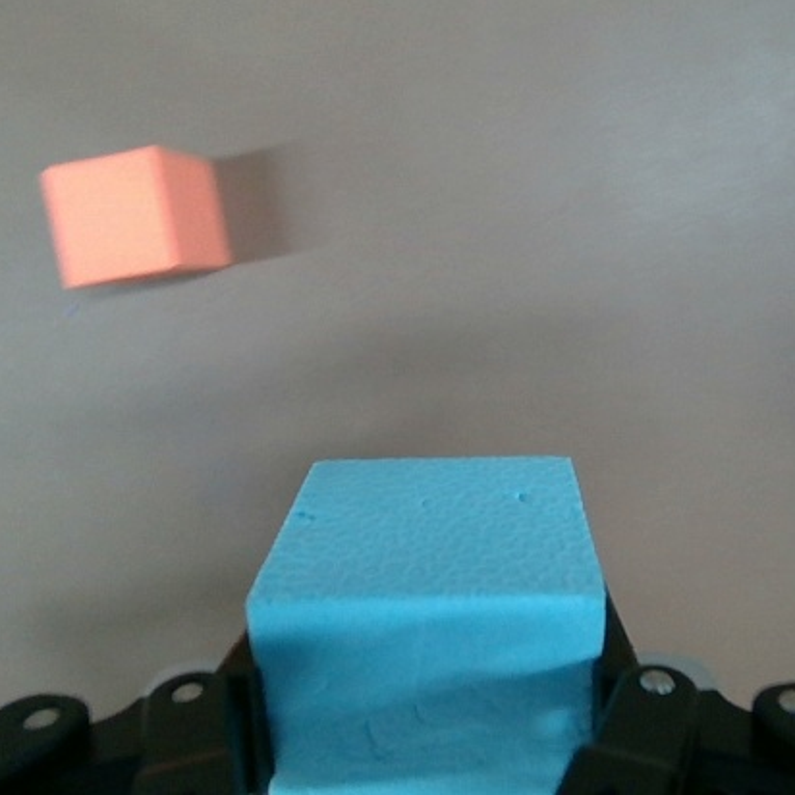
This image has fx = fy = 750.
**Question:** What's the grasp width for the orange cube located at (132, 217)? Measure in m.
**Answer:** 0.061m.

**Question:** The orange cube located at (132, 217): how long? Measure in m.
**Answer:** 0.086m.

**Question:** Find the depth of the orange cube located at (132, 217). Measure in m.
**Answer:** 0.364m.

